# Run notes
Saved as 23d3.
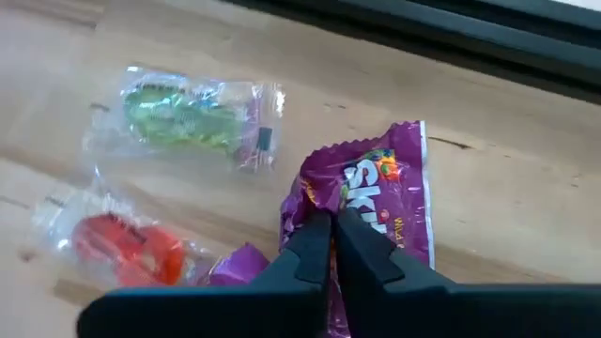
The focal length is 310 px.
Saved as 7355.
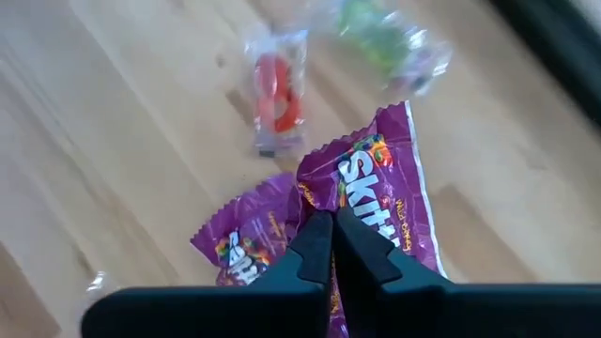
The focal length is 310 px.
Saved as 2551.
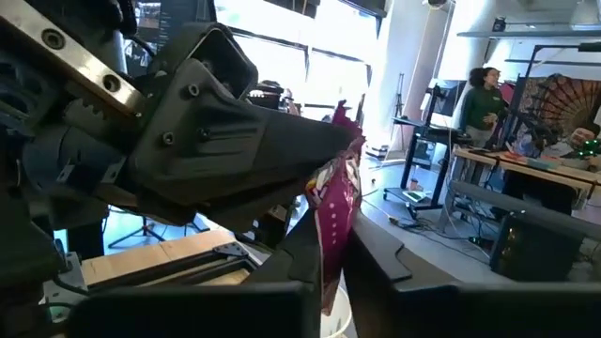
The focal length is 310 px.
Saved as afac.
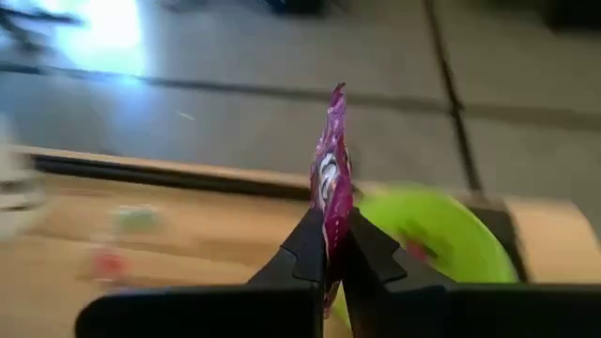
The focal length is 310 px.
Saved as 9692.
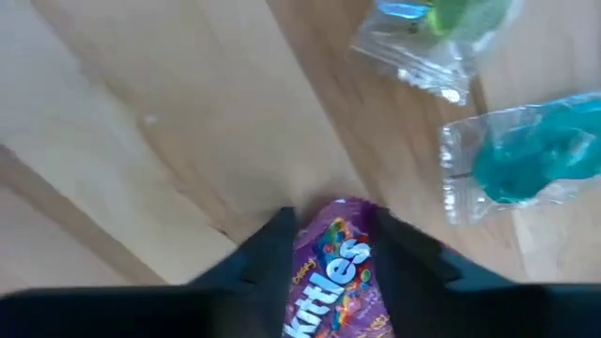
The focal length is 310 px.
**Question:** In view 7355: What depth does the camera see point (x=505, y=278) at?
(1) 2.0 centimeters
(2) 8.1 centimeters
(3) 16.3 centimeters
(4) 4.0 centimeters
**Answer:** (3)

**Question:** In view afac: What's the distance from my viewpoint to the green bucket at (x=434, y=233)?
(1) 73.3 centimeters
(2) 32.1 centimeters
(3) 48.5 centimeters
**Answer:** (2)

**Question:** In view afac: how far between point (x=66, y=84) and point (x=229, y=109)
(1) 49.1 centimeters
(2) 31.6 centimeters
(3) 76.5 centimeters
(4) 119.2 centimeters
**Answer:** (4)

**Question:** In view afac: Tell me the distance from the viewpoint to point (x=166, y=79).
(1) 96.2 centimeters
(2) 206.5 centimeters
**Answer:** (2)

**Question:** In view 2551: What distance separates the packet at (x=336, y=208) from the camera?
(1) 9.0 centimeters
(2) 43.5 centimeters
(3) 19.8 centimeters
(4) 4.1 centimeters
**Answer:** (1)

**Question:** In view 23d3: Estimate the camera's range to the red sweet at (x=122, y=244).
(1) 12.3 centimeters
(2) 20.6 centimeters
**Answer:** (1)

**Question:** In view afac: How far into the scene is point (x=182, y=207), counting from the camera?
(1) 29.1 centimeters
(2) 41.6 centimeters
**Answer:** (2)

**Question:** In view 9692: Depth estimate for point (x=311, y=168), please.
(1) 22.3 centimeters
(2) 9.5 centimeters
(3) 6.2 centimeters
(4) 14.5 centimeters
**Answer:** (2)

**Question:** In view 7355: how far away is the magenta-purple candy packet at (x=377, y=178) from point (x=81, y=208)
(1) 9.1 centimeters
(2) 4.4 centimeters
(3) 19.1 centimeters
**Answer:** (3)

